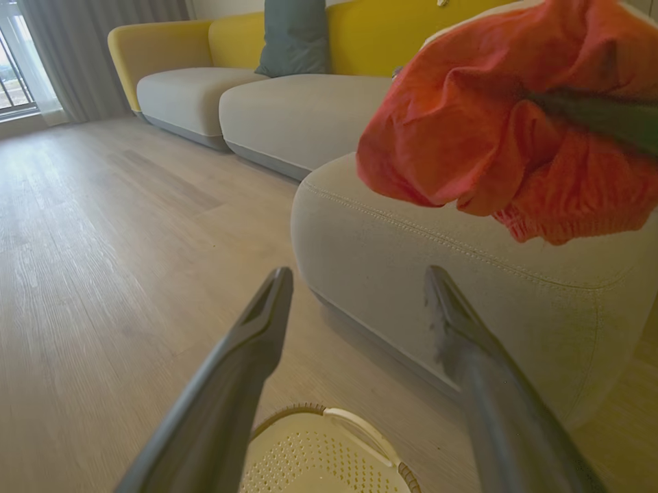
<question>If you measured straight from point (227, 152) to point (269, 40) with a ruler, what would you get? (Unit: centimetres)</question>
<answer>62</answer>
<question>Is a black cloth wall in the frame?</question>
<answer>No.</answer>
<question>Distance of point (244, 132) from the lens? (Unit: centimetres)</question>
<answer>151</answer>
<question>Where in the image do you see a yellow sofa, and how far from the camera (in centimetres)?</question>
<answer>(157, 48), 234 cm</answer>
